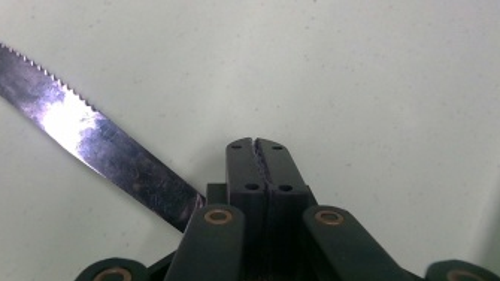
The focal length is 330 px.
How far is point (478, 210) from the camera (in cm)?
12.5
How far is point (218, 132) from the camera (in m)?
0.11
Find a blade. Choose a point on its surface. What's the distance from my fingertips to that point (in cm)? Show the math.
Where the fingertips would meet: at (245, 165), depth ≈ 10.8 cm
Blade: at (76, 124), depth ≈ 10.2 cm
Ahead = object depth - fingertip depth = 10.2 - 10.8 = -0.6 cm
Right of the fingertips ≈ -5.3 cm
Down from the fingertips ≈ -1.3 cm
Total distance = sqrt(ahead^2 + right^2 + down^2) = sqrt((-0.6)^2 + (-5.3)^2 + (-1.3)^2) = 5.5 cm
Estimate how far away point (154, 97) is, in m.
0.11
